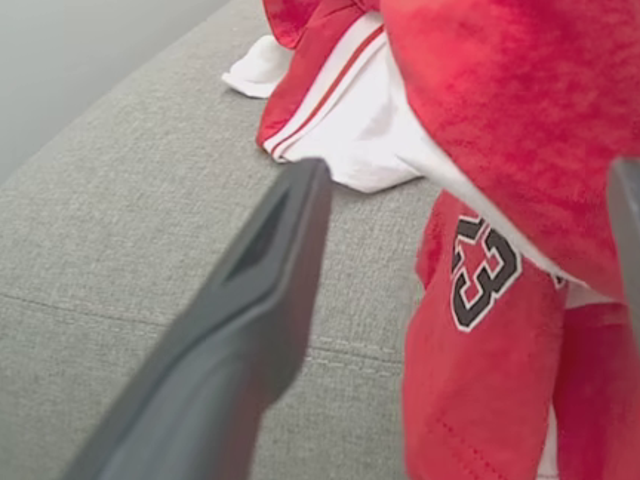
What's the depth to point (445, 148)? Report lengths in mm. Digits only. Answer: 146
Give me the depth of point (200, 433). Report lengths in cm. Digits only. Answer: 7.8
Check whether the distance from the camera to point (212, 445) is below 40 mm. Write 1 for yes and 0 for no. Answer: 0
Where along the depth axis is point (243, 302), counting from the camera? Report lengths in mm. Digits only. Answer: 87
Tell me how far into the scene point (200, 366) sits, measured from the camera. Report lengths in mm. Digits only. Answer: 82
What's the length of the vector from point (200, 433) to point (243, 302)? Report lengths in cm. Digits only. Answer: 1.5
